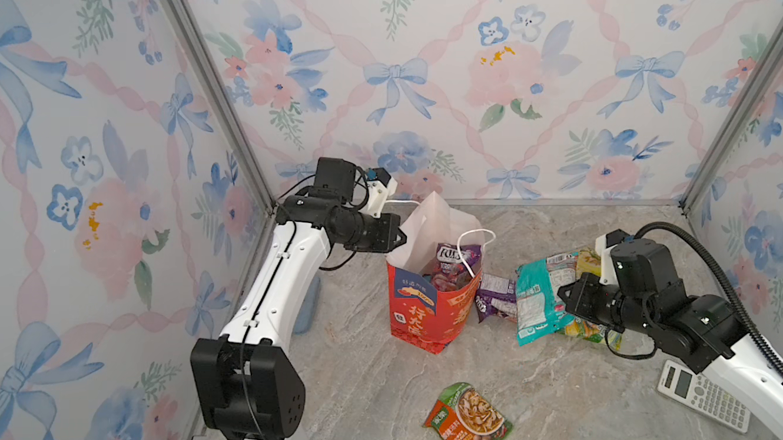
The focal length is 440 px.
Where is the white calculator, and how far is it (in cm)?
(667, 382), 89.2 cm
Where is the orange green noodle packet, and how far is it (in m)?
(473, 429), 0.839 m
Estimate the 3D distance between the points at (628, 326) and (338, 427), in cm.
57.8
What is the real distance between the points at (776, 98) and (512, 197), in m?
0.640
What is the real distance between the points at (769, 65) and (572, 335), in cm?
70.3
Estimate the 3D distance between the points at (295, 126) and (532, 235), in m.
0.660
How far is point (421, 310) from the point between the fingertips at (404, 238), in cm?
14.2
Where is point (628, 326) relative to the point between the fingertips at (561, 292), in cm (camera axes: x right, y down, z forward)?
5.3, 3.2, -15.3
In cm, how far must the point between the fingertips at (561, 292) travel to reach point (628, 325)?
16.8
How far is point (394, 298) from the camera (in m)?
0.835
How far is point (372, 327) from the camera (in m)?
0.988
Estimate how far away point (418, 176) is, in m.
1.205
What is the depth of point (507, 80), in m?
0.994
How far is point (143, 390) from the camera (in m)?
0.770
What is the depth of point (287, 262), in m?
0.532
